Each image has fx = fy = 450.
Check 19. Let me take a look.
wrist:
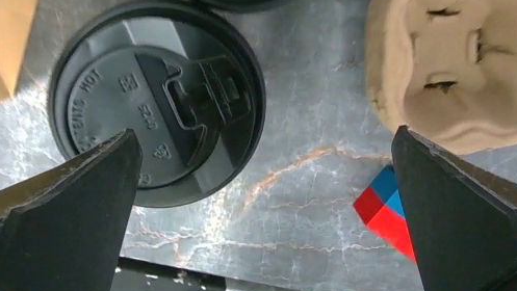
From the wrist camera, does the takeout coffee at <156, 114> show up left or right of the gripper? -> left
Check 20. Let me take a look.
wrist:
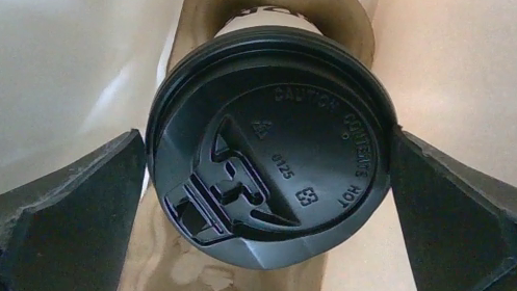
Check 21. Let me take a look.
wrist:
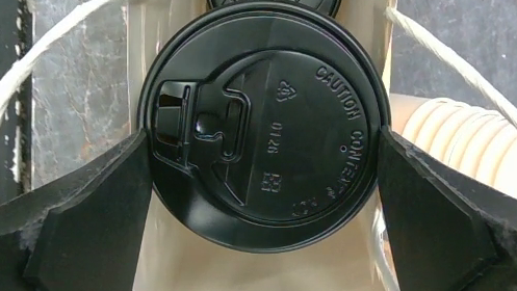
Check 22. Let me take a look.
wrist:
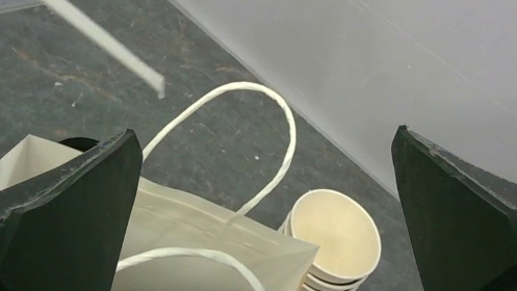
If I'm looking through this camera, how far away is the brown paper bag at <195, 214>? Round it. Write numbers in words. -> thirty-one centimetres
